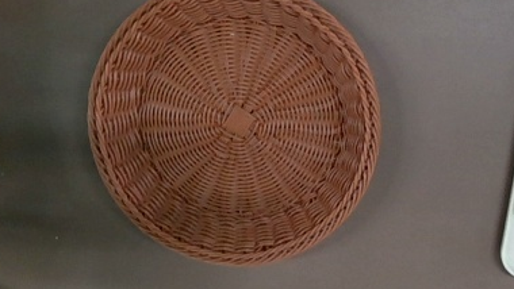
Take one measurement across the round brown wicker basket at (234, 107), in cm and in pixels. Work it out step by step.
Actual span ≈ 29.0 cm
Opposite edges: (89, 120), (379, 120)
Apparent span = 379 − 89 = 290 px
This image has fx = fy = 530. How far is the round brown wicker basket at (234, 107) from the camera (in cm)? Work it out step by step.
Distance from the camera = focal length × actual span ÷ apparent span = 530 × 29.0 ÷ 290 = 53.0 cm
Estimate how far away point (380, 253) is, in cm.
60.4
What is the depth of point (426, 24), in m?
0.554
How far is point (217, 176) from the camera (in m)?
0.579
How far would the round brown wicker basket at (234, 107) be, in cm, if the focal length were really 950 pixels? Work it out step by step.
Distance from the camera = focal length × actual span ÷ apparent span = 950 × 29.0 ÷ 290 = 95.0 cm
